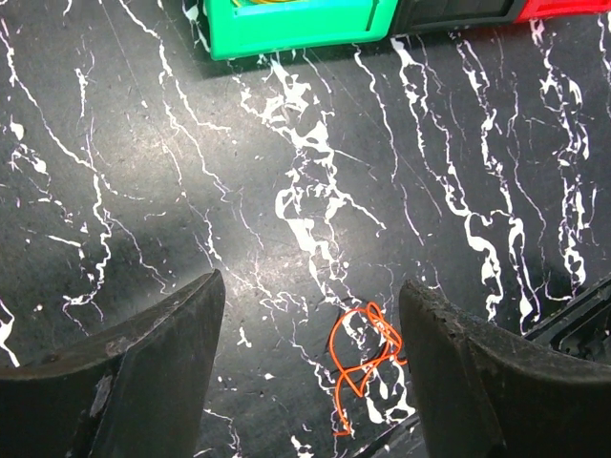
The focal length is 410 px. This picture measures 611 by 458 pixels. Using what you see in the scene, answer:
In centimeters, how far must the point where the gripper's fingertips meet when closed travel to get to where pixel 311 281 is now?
15.5

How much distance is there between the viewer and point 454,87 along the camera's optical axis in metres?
0.339

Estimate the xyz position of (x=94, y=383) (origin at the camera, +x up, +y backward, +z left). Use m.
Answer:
(-0.023, -0.063, 0.032)

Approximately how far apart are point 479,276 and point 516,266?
44 millimetres

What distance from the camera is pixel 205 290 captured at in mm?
124

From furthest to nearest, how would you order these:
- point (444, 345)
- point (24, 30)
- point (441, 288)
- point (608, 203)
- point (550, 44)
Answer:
1. point (608, 203)
2. point (550, 44)
3. point (441, 288)
4. point (24, 30)
5. point (444, 345)

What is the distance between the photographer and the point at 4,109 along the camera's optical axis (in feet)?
0.755

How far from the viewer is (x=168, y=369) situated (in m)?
0.093

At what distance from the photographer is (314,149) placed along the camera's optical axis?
11.72 inches

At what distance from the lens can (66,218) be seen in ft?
0.800

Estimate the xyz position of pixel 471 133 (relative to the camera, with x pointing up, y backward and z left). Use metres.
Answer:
(0.082, -0.348, -0.141)

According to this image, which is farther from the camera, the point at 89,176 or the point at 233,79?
the point at 233,79

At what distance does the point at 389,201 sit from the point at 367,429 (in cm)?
18.3

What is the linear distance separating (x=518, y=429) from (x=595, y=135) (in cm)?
45.0

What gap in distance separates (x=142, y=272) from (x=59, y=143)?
8.9 cm

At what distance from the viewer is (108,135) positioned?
249 mm

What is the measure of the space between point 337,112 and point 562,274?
0.283 meters

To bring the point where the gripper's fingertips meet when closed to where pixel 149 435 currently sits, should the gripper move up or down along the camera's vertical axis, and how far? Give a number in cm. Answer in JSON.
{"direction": "down", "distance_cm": 2.3}

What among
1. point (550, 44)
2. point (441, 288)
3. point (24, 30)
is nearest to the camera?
point (24, 30)

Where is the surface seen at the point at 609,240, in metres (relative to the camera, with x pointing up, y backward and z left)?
(-0.013, -0.423, -0.320)

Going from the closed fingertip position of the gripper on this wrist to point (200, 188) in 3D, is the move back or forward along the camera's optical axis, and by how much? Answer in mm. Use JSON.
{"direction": "forward", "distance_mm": 121}

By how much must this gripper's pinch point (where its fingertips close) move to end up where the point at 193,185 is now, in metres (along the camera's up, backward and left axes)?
(0.047, -0.120, 0.073)

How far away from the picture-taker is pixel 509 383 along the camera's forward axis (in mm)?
62

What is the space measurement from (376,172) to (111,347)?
10.35 inches

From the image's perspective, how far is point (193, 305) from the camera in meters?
0.111

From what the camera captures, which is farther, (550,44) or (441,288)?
(550,44)

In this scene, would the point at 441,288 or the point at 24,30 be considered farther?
the point at 441,288
